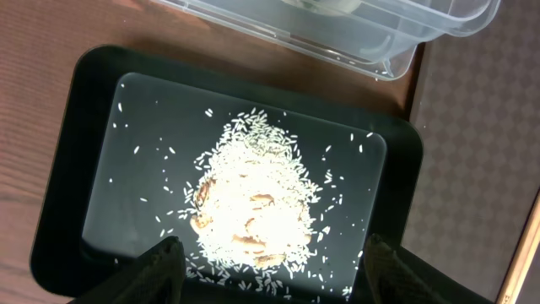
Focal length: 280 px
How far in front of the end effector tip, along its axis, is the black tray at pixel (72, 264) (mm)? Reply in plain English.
Only counting the approach direction, the black tray at pixel (72, 264) is forward of the fingertip plane by 90 millimeters.
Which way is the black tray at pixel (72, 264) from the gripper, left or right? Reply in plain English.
For alignment with the black tray at pixel (72, 264), the direction of travel is left.
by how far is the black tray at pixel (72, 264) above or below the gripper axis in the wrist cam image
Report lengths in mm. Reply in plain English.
In end-effector coordinates, the vertical delta from the gripper's pointing axis to the black tray at pixel (72, 264) is 110 millimeters down.
